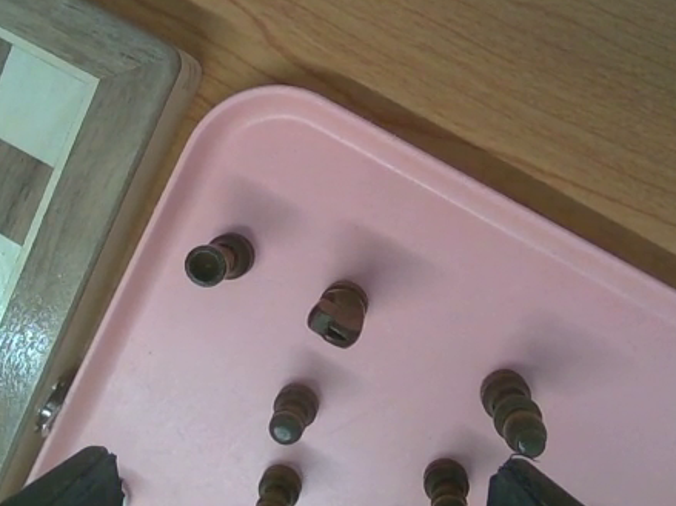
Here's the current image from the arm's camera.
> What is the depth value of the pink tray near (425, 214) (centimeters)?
21.0
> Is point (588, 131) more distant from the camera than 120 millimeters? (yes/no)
yes
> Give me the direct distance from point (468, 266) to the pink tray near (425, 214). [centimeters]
2.3
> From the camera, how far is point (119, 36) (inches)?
7.6
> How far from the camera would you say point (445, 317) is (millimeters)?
213
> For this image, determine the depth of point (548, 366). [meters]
0.212
